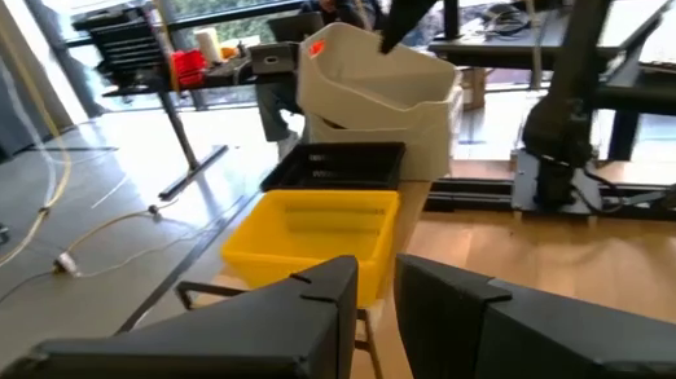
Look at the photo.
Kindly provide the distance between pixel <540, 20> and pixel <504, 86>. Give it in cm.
201 centimeters

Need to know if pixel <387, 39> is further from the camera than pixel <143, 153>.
no

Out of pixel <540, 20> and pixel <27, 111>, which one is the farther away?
pixel <27, 111>

